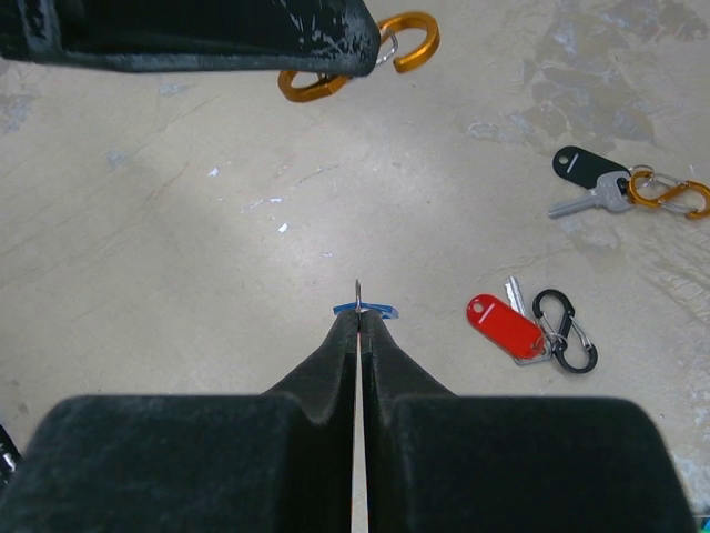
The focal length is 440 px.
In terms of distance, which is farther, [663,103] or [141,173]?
[141,173]

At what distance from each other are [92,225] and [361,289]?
0.21 metres

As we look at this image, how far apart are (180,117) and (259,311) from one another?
168mm

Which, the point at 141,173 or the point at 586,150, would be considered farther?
the point at 141,173

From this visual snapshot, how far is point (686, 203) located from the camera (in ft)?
0.86

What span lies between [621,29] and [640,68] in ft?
0.11

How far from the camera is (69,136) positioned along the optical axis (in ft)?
1.13

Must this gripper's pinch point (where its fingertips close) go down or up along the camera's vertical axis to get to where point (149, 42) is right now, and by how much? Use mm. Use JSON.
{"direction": "up", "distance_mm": 65}

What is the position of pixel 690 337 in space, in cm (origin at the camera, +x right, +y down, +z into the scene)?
(18.7, 3.7, 24.5)

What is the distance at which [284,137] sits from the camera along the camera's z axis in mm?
315

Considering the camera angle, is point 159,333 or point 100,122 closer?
point 159,333

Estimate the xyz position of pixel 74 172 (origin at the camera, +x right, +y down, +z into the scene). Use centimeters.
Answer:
(-22.3, -7.7, 33.4)

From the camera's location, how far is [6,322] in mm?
313

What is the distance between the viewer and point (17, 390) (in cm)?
29.9

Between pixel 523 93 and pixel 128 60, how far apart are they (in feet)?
0.89

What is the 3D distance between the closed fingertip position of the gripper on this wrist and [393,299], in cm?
12.8

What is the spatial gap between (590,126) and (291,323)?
234mm

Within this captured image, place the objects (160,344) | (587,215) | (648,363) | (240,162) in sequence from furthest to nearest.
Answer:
(240,162) > (160,344) > (587,215) > (648,363)

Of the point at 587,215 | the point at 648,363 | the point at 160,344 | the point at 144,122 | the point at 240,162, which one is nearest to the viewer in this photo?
the point at 648,363

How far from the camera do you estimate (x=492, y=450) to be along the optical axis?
0.03 metres

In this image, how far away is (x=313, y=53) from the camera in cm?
11.3

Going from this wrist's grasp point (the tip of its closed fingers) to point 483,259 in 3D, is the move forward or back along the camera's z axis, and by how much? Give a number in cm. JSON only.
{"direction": "forward", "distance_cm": 12.3}

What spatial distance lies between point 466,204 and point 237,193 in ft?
0.52

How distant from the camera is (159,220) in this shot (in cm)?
31.4

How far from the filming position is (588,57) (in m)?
0.29

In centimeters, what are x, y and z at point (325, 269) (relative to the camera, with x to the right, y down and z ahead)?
(-2.4, -0.2, 28.7)

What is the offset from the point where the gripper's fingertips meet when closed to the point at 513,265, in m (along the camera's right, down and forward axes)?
(0.094, -0.020, 0.120)
